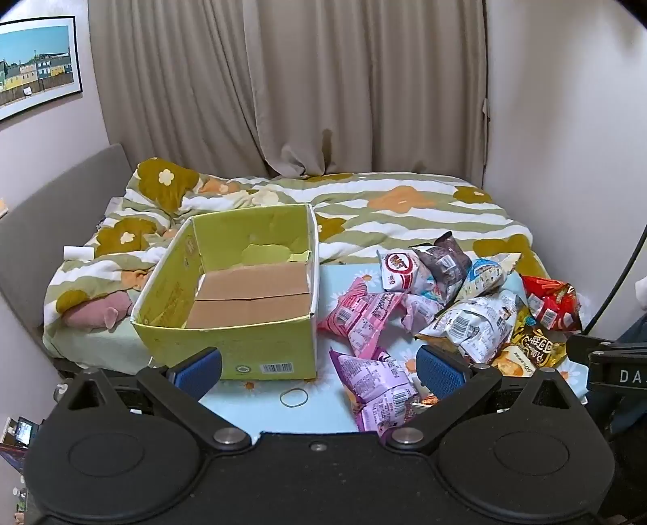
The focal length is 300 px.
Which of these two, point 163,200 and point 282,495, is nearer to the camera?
point 282,495

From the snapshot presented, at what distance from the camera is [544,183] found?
3.100 ft

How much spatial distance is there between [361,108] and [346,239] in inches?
32.60

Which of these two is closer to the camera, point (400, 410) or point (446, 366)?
point (446, 366)

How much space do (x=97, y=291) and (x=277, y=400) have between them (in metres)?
0.77

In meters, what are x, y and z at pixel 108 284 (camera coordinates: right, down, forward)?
(-0.676, 0.013, 0.800)

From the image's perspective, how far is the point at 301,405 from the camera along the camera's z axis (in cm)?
37.4

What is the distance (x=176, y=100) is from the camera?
4.177 ft

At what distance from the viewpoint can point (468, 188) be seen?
1.27 m

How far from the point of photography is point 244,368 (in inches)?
14.63

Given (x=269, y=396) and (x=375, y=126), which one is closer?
(x=269, y=396)

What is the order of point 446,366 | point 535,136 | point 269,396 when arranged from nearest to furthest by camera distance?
point 446,366 → point 269,396 → point 535,136

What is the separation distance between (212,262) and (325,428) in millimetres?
402

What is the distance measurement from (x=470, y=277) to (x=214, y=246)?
48.6 centimetres

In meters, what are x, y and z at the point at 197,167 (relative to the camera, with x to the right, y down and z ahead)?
(-0.700, -0.657, 1.559)

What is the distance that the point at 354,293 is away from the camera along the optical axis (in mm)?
437

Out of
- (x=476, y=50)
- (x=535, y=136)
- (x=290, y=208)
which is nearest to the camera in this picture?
(x=290, y=208)

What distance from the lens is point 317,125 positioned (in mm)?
1360

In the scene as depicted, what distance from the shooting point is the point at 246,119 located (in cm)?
136.7

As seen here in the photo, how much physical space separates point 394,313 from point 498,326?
18.1 centimetres

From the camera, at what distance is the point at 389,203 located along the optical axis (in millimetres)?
1173

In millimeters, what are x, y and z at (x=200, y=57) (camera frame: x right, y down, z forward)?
(-597, -1135, 1128)

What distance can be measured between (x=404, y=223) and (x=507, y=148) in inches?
30.25
